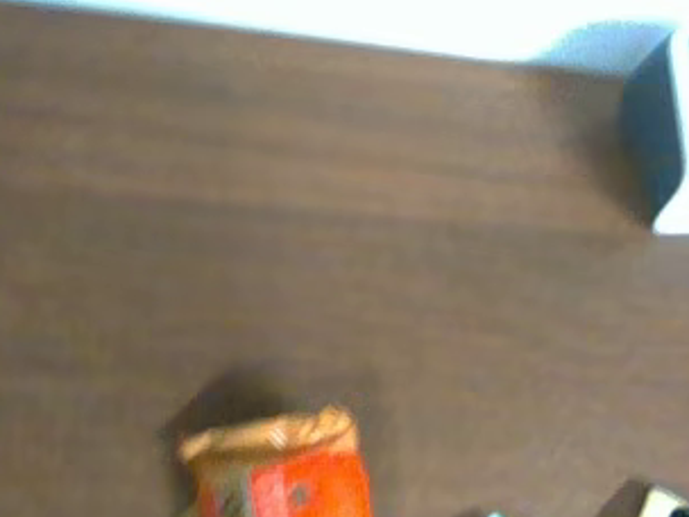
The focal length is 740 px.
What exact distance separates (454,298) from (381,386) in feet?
0.26

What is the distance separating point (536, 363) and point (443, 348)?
0.06 meters

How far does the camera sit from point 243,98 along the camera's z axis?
0.50 m

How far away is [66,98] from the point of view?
0.47 m

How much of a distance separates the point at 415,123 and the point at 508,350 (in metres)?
0.17

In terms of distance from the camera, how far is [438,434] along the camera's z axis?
42.2 centimetres

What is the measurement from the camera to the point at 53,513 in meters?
0.35

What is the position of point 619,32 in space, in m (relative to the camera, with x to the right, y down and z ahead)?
(0.204, -0.167, 0.568)

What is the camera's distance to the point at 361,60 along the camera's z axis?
545mm

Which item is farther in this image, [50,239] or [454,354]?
[454,354]

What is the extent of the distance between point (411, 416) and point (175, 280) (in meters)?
0.16

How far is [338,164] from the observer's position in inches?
19.53

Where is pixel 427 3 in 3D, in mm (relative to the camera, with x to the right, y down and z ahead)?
(57, -179, 533)

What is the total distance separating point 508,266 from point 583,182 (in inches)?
3.96

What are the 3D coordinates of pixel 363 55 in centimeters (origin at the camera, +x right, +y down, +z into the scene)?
(1.3, -14.8, 54.8)

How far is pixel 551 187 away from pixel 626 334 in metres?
0.12

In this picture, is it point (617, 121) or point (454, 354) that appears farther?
point (617, 121)

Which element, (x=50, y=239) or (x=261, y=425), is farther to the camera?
(x=50, y=239)

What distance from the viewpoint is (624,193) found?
0.54 m

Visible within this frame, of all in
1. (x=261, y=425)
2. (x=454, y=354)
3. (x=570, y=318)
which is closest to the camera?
(x=261, y=425)

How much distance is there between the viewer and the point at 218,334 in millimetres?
419

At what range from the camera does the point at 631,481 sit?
437 millimetres

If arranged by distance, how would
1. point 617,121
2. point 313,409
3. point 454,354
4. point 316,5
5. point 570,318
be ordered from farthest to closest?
1. point 617,121
2. point 316,5
3. point 570,318
4. point 454,354
5. point 313,409
